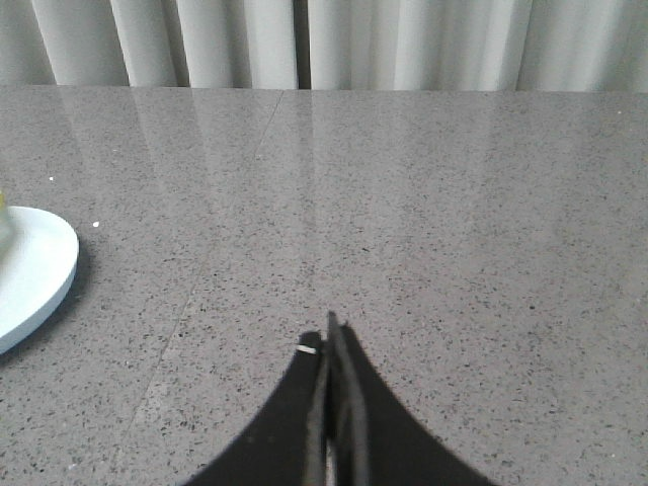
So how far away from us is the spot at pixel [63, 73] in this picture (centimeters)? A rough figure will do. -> 72cm.
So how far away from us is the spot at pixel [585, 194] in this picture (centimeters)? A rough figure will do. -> 45cm.
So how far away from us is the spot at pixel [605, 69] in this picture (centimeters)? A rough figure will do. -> 64cm.
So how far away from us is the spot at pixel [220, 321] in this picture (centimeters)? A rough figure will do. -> 33cm.
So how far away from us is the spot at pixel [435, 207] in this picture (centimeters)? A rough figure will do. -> 44cm.
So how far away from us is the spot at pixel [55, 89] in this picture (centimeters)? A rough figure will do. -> 70cm.
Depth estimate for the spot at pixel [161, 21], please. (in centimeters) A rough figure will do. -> 68cm.
